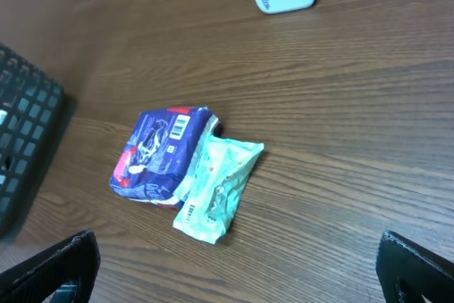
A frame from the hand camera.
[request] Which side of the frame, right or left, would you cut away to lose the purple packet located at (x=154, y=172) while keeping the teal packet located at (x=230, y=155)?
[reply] Left.
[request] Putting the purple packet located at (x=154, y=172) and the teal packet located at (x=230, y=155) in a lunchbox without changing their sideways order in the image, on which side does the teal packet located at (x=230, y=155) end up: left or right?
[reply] Right.
